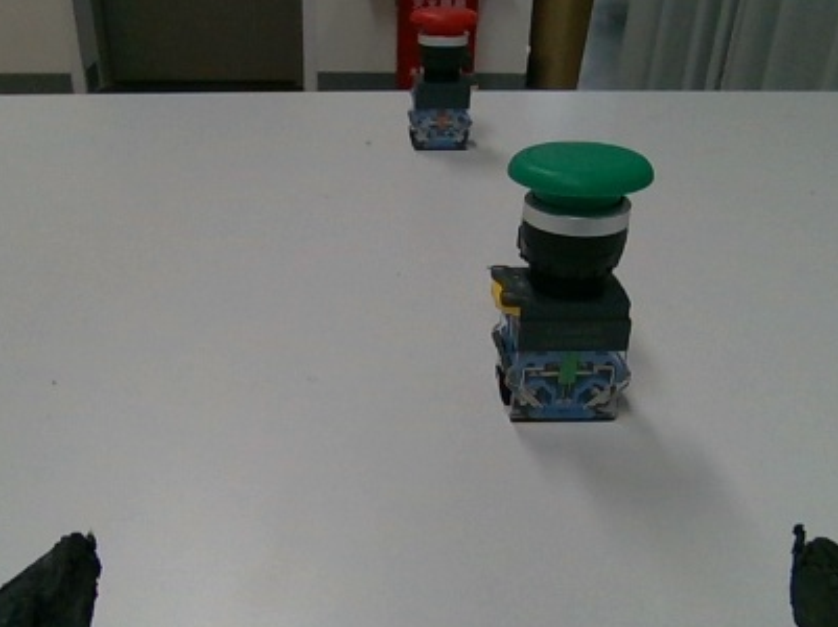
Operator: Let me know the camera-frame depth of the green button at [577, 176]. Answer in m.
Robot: 0.213 metres
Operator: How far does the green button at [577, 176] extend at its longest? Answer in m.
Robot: 0.036 metres
